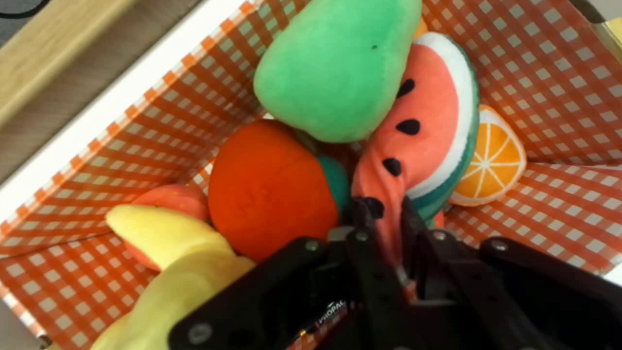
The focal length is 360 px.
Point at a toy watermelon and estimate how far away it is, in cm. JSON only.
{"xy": [427, 131], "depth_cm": 15.6}
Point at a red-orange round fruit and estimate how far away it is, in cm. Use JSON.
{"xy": [269, 194], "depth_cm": 16.7}
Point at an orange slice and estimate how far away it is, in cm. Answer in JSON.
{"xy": [488, 163], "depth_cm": 20.1}
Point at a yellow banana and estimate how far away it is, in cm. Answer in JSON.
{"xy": [179, 276], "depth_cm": 14.0}
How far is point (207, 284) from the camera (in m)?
0.138
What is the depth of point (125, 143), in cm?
15.7
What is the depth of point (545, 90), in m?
0.176
